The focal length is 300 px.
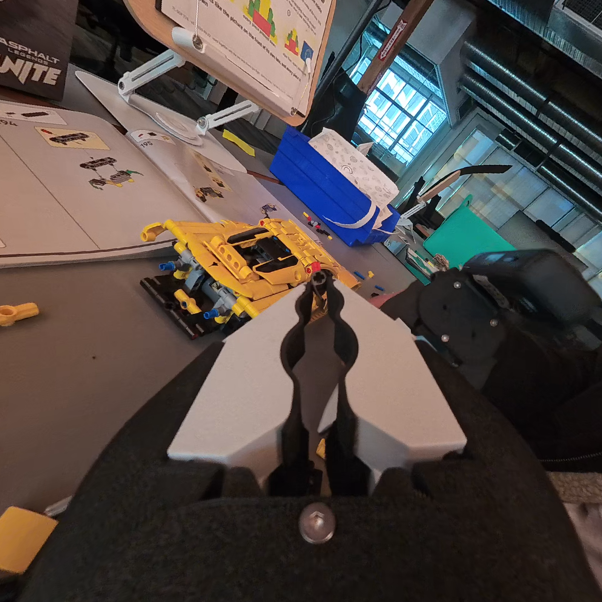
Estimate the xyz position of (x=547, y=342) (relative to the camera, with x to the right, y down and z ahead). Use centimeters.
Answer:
(30.3, 5.2, 34.6)

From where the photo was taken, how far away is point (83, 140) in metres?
0.308

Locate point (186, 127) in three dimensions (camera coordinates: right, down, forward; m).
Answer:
(-0.190, -0.291, 0.542)

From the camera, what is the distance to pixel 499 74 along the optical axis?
4.495 metres

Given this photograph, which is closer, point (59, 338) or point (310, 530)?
point (310, 530)

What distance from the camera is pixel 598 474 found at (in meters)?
0.267

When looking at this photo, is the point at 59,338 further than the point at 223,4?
No

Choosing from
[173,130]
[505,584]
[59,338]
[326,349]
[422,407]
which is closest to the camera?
[505,584]

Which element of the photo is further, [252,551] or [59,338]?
[59,338]

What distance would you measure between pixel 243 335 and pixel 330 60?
5.238 ft

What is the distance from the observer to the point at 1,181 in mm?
228

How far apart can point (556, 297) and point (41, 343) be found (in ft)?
0.864

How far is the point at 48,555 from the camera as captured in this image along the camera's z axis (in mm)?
51

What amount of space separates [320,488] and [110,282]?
0.656 feet

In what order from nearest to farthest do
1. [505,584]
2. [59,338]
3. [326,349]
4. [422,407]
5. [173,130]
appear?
[505,584] → [422,407] → [59,338] → [326,349] → [173,130]

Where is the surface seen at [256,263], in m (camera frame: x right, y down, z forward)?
(-0.037, -0.032, 0.268)

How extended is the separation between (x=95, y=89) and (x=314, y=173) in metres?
0.372

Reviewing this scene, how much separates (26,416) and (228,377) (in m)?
0.121

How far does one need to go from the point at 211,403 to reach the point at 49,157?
304mm

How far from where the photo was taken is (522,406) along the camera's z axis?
34.5 cm

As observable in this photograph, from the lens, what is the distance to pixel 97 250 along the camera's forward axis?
0.232 meters

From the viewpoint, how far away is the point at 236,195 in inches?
18.39

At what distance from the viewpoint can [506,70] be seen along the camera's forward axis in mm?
4360
